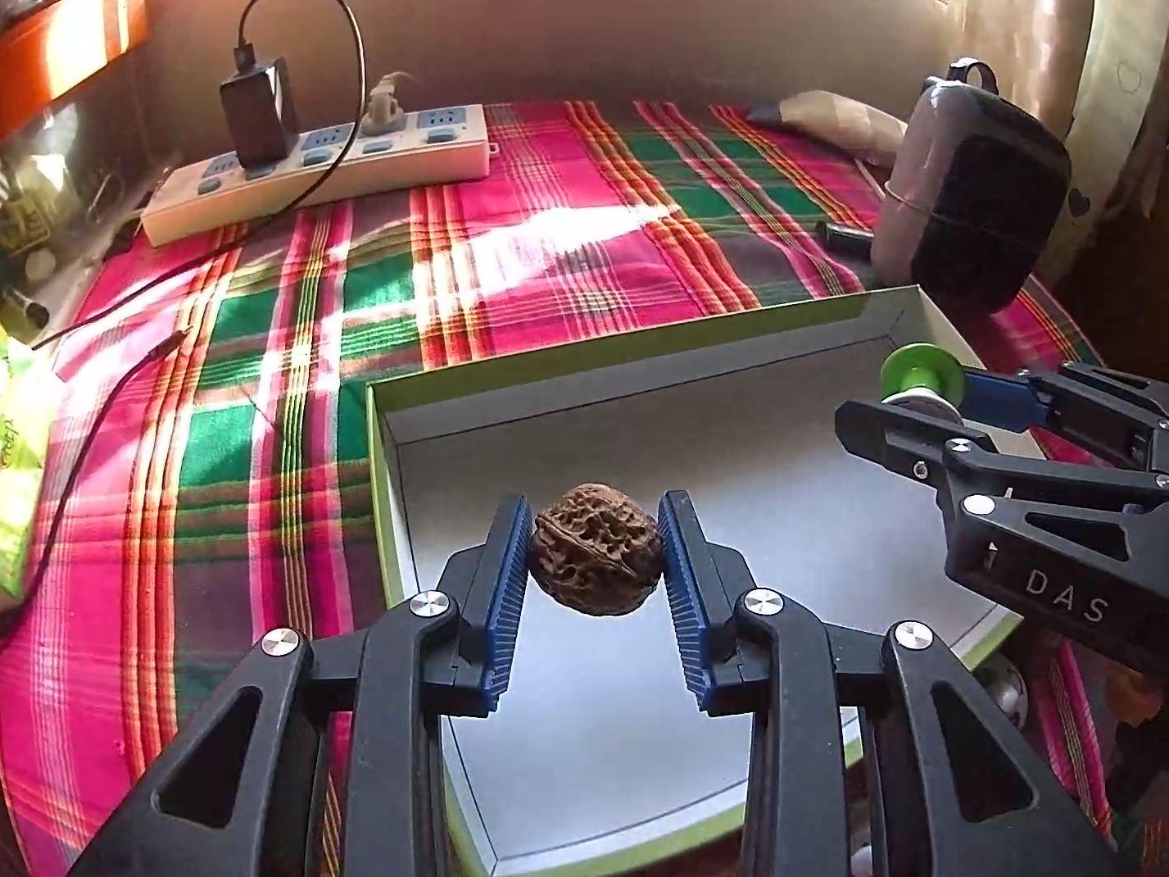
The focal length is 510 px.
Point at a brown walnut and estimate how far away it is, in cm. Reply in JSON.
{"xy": [594, 552], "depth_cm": 9.9}
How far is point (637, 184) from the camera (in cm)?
30.4
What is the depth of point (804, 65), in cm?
45.8
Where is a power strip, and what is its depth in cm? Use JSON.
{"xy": [444, 144], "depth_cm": 27.5}
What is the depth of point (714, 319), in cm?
17.4
